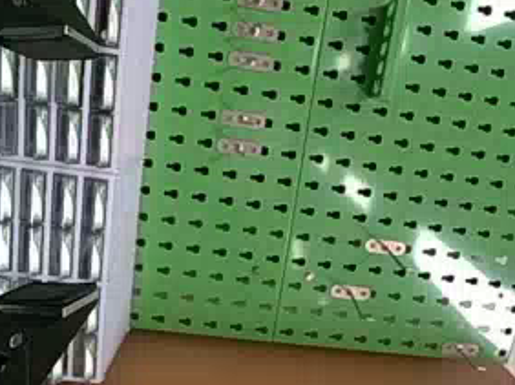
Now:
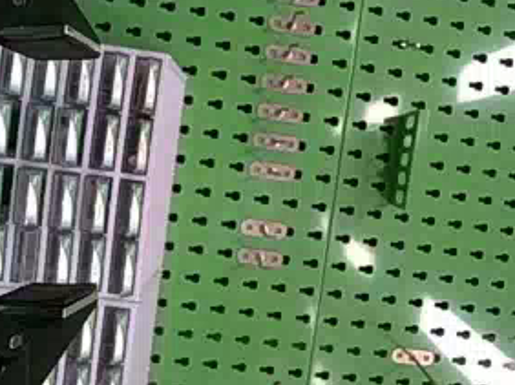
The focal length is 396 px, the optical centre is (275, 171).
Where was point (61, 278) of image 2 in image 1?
[40, 148]
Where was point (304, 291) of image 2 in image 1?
[281, 181]
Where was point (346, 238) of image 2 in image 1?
[324, 130]
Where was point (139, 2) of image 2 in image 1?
out of view
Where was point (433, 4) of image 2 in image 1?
out of view
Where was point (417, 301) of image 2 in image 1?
[391, 195]
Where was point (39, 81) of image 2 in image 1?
out of view
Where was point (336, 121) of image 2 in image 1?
[317, 10]
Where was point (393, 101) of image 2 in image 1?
out of view
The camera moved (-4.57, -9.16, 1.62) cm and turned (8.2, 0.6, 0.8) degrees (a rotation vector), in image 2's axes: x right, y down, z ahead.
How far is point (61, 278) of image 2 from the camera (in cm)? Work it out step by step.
Same point in image 1: (40, 148)
Lens distortion: small
Corrected for the turn = (40, 148) rotated by (-8.2, -0.6, -0.8) degrees = (34, 208)
Parallax in y = 208 - 278 = -70 px
Pixels from centre = 208 - 171 = 37 px
Depth = (focal length * move down - pixels from centre * move ahead) / parallax = (396 * (-9.16) - 37 * 1.62) / (-70) = (-3627.36 - 59.94) / (-70) = -3687.3 / (-70) = 52.7 cm
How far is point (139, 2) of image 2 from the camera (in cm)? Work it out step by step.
Same point in image 1: out of view, so can't triangulate
Depth by eye ~ 68.1 cm
